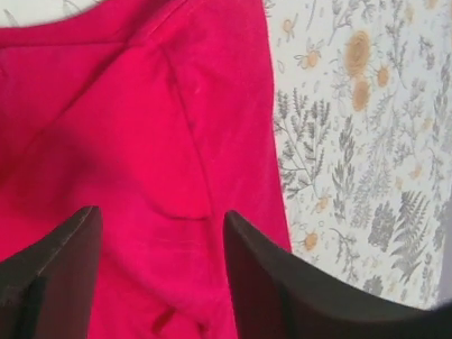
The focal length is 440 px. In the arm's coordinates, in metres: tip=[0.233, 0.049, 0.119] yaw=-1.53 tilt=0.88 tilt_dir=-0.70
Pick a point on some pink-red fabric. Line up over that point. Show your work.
Pink-red fabric: at (129, 107)
Spot straight below the gripper: (41, 163)
Error right in the image ≈ 0.051 m
Error up in the image ≈ 0.024 m
Image right, in the arm's axes = (cos(yaw), sin(yaw)) = (cos(-1.53), sin(-1.53)) = (0.041, -0.999)
Image up, in the arm's axes = (-sin(yaw), cos(yaw)) = (0.999, 0.041)
Move = error right × image right + error up × image up = 0.051 × (0.041, -0.999) + 0.024 × (0.999, 0.041) = (0.026, -0.050) m
New position = tip + move = (0.233, 0.049) + (0.026, -0.050) = (0.259, -0.001) m
Length of the move = √(0.026² + (-0.050)²) = 0.056 m
Lined up before moving (within 0.02 m)? 0.056 ≥ 0.02, so no
